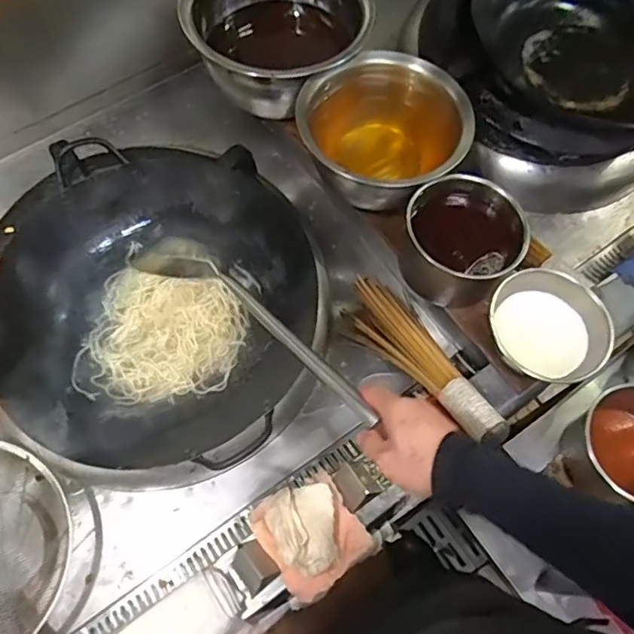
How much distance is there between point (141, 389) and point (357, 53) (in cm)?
59.8

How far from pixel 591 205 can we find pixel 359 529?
2.335 ft

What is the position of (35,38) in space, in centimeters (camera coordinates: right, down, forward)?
(-52.7, -52.1, 101.4)

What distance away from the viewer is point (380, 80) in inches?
33.07

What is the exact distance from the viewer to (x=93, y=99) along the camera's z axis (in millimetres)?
1072

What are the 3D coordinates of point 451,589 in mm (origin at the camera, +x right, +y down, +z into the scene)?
(185, 374, 745)

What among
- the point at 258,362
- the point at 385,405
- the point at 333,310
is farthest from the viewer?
the point at 333,310

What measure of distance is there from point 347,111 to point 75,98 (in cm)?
56.9

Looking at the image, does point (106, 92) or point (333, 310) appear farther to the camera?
point (106, 92)

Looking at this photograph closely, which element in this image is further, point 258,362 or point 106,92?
point 106,92

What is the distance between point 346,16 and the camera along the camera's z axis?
3.117ft

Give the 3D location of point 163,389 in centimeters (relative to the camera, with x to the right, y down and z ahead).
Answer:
(-20.9, 9.9, 74.0)

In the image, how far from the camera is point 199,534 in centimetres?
76.6

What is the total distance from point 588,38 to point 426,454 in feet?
2.992

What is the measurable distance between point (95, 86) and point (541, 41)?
85.2cm

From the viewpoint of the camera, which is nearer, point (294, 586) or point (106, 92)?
point (294, 586)

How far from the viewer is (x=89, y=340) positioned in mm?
768

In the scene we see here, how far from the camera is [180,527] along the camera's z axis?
30.13 inches

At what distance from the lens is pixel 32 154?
100.9cm

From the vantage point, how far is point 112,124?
105.8 cm

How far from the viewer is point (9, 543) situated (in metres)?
0.740

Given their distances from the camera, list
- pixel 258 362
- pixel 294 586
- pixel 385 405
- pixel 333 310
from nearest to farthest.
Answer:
pixel 385 405
pixel 294 586
pixel 258 362
pixel 333 310

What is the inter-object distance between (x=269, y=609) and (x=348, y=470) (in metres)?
0.198
